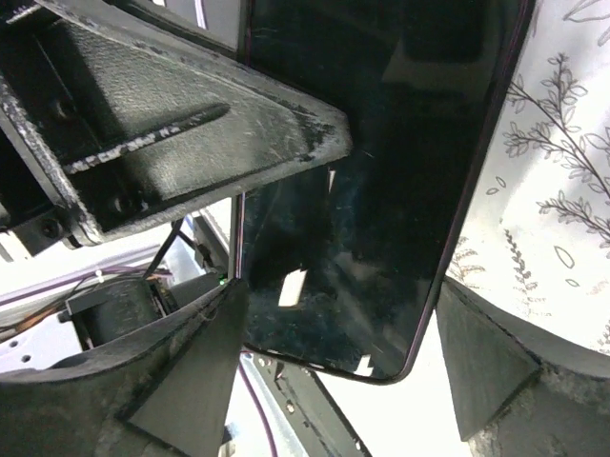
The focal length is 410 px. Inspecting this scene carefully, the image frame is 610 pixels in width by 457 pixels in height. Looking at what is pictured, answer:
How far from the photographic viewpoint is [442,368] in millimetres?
203

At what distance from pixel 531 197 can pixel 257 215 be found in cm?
9.3

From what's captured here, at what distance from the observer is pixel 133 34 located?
110 mm

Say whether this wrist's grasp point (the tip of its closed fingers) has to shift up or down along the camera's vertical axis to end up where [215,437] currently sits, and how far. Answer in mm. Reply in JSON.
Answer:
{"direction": "down", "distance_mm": 37}

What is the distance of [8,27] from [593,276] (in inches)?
7.20

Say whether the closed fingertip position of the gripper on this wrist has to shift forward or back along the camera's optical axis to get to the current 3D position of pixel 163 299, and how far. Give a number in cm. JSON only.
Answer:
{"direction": "forward", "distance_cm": 26.8}

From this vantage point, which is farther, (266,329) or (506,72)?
(266,329)

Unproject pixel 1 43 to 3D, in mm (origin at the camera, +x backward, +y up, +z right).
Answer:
(-113, 48, -78)

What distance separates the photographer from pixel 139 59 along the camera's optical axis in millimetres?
118

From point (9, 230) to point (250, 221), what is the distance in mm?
66

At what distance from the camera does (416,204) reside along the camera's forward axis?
0.121 meters

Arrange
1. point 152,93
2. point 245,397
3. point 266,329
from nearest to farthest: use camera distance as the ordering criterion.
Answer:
point 152,93, point 266,329, point 245,397

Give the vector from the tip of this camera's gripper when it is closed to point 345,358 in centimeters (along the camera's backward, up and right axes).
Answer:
(-0.1, -2.8, 0.2)

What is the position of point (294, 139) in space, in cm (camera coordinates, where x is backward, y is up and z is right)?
(-11.9, 2.5, -0.3)

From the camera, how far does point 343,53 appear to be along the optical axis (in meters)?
0.111

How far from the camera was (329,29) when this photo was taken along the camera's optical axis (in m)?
0.109

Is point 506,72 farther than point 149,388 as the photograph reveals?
Yes

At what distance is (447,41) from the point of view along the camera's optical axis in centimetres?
10.2

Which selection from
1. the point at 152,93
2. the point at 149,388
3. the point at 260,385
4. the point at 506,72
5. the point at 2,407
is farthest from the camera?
the point at 260,385

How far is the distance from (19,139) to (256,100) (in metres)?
0.068

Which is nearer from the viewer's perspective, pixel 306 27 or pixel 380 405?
pixel 306 27

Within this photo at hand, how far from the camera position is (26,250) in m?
0.121

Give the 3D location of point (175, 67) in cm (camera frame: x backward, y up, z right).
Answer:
(-11.6, 4.4, -3.5)

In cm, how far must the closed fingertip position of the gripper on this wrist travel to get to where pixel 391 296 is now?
2.1

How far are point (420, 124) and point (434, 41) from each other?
0.069 ft

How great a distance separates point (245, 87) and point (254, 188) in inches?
1.15

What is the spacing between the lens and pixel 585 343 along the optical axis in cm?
13.3
